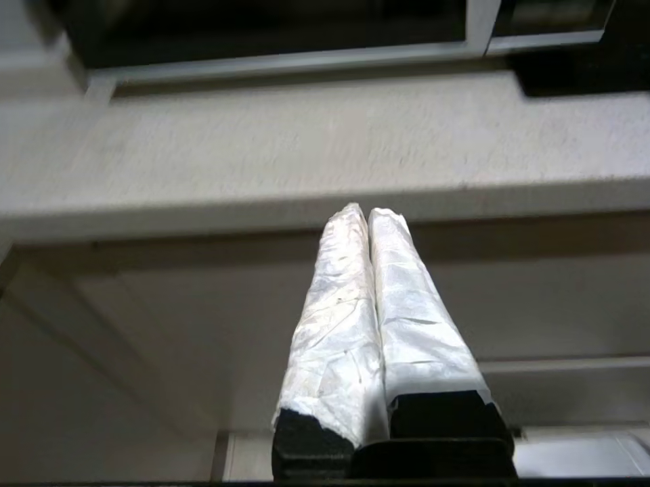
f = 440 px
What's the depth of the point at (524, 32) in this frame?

Approximately 38.7 cm.

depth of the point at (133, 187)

Approximately 37.1 cm.

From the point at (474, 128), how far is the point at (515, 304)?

Approximately 23.1 cm.

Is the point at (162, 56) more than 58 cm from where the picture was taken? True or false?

False.

